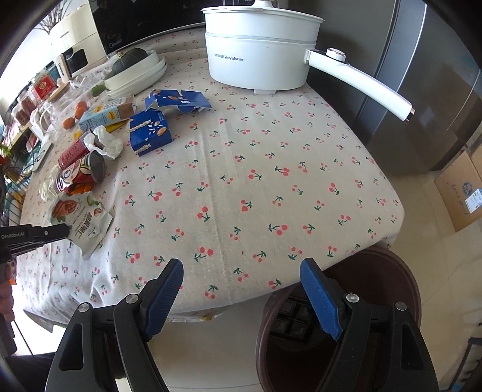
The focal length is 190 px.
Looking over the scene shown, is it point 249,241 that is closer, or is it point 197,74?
point 249,241

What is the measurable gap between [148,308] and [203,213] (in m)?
0.130

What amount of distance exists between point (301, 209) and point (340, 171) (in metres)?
0.087

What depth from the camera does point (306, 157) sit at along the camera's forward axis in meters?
0.225

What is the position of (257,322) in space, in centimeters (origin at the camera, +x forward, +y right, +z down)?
(41.0, 3.9, 27.8)

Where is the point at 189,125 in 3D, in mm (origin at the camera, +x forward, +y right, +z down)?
(255, -81, -133)

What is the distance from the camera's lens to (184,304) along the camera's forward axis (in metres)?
0.149

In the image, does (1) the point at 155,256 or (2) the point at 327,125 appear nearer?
(1) the point at 155,256

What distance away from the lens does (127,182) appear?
0.206 meters

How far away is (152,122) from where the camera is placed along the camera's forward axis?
22.7cm

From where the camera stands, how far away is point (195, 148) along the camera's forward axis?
0.231m

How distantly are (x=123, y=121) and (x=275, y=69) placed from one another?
29.5 cm

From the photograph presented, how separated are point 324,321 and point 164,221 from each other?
6.69 inches

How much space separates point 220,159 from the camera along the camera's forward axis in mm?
221

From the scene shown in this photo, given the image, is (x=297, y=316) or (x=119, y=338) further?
(x=297, y=316)

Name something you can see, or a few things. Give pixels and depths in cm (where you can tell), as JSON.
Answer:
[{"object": "dark round bin", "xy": [377, 271], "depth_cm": 22.4}, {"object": "green squash", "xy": [129, 60]}, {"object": "white electric pot", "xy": [259, 57], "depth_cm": 22.4}, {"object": "steel fridge", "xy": [421, 75]}]

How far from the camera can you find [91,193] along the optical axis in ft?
0.634

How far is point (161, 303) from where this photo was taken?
7.6cm
